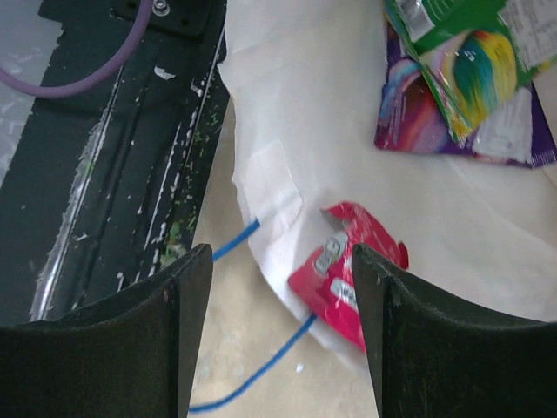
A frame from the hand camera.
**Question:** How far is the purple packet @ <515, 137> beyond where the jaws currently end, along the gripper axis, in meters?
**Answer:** 0.144 m.

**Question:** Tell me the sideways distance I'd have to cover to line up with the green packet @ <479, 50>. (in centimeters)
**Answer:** 14.4 cm right.

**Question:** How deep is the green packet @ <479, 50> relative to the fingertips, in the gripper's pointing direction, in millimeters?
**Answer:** 166 mm.

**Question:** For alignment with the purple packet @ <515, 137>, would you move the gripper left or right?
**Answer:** Right.

